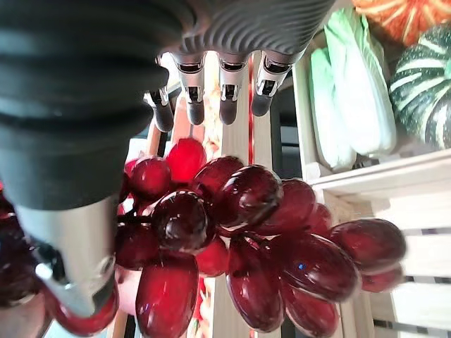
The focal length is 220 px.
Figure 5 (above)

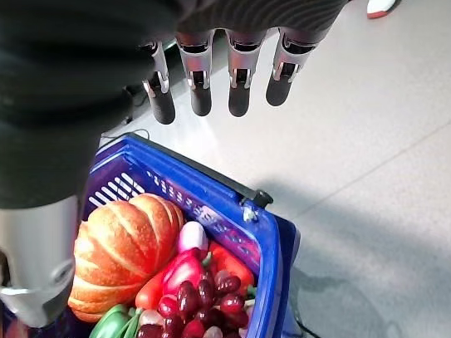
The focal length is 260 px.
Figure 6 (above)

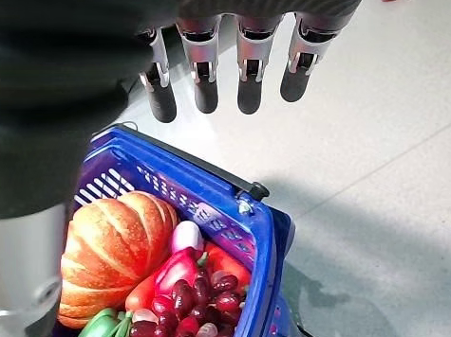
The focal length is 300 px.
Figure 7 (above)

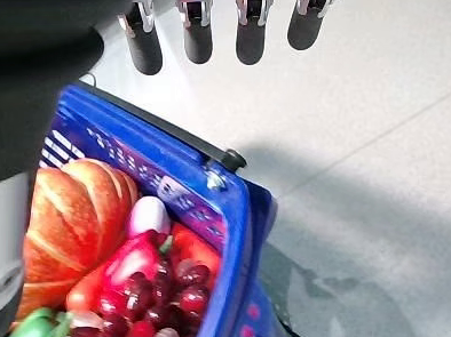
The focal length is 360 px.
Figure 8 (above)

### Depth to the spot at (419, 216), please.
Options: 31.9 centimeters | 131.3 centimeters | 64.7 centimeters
64.7 centimeters

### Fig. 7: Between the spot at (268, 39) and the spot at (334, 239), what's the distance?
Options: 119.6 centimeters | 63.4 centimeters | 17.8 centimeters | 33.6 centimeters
63.4 centimeters

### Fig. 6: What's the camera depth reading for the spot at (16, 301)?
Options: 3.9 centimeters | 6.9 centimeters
6.9 centimeters

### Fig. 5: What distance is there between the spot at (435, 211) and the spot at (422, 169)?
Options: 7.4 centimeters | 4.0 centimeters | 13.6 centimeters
13.6 centimeters

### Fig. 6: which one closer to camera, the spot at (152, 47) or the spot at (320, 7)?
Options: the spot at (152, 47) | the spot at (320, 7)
the spot at (320, 7)

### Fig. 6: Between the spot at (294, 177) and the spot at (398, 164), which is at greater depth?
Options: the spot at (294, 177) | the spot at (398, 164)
the spot at (294, 177)

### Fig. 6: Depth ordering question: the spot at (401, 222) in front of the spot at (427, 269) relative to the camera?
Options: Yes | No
No

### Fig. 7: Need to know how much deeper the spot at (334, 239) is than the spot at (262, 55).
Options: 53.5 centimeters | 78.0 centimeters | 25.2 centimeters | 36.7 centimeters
53.5 centimeters

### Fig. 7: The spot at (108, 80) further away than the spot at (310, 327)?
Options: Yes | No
No

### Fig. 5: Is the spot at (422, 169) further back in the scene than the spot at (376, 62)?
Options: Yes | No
No

